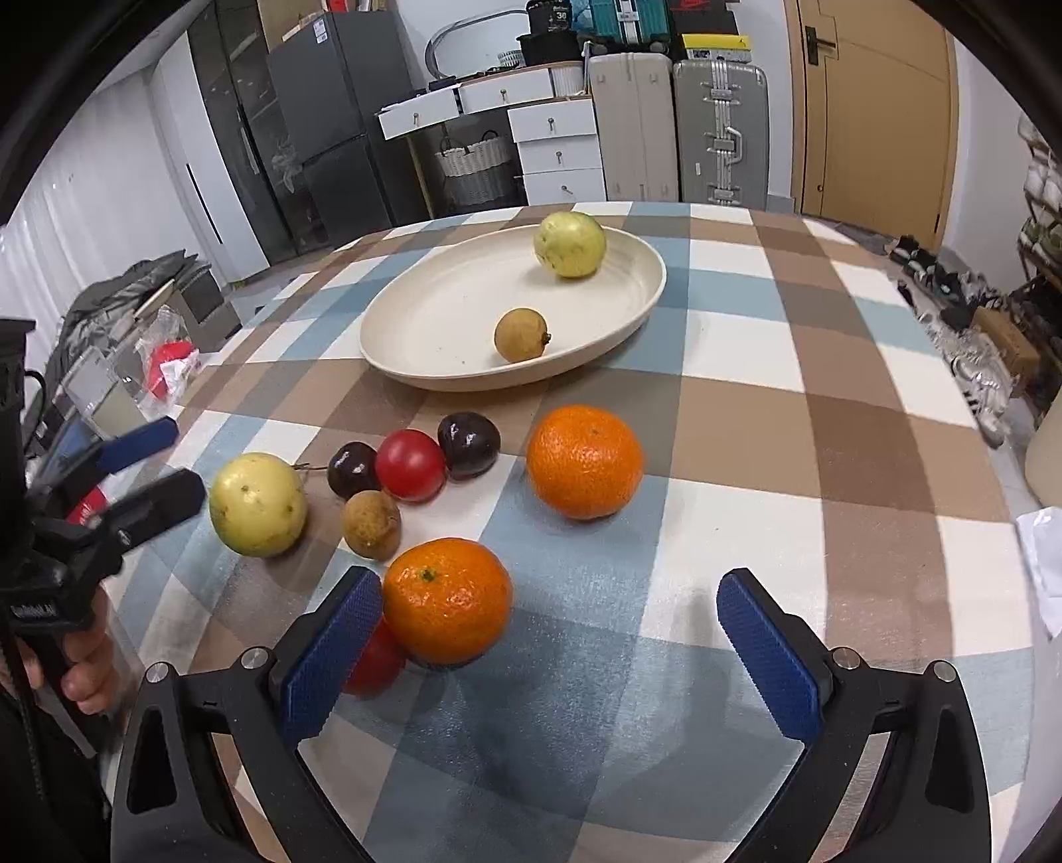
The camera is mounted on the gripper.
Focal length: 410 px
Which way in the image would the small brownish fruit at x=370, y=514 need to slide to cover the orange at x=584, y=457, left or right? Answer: Right
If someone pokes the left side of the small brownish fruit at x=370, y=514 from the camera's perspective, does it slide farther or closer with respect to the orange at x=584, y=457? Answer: Closer
